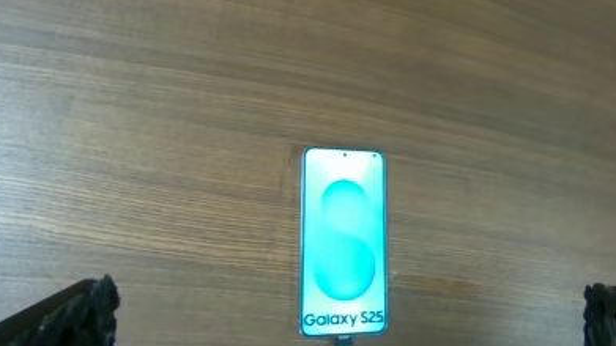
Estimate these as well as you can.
### Robot, how far are your fingertips from the phone? Give it in cm.
The phone lies roughly 32 cm from the fingertips.

